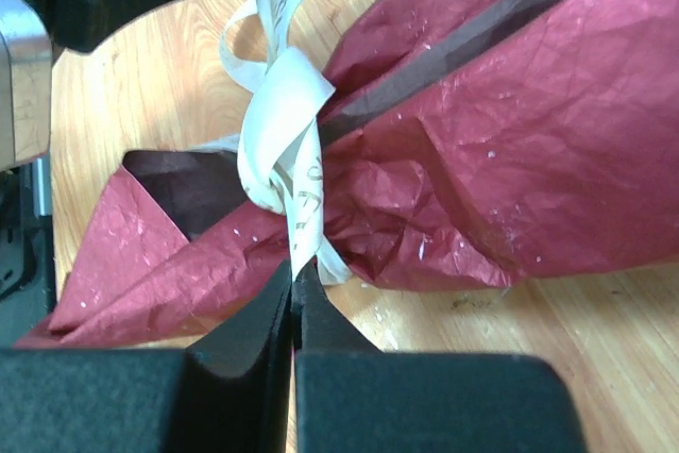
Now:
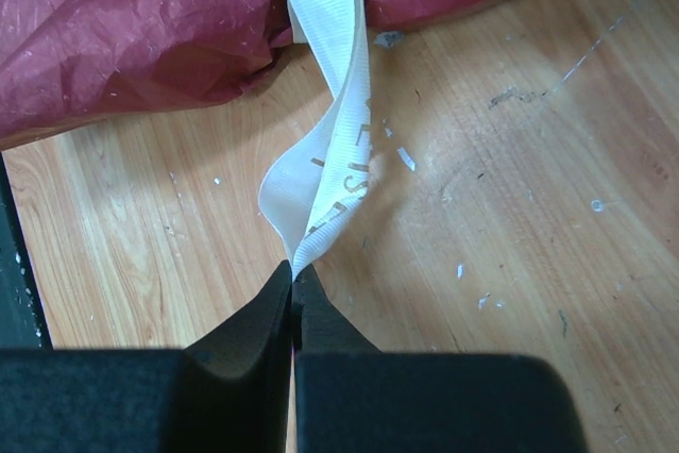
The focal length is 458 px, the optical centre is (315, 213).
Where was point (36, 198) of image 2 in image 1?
hidden
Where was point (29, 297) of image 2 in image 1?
hidden
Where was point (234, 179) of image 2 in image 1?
hidden
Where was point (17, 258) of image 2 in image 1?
hidden
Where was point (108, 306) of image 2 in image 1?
out of view
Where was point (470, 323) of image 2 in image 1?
out of view
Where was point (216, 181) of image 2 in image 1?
hidden
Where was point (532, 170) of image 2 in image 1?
hidden
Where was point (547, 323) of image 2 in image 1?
out of view
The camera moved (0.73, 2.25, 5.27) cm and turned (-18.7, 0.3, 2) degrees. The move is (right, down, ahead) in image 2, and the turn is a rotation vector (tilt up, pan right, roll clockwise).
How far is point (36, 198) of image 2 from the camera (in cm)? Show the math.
In image 1: hidden, so can't triangulate
Depth ~ 24.8 cm
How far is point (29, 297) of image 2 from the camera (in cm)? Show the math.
In image 1: hidden, so can't triangulate
Depth ~ 25.2 cm
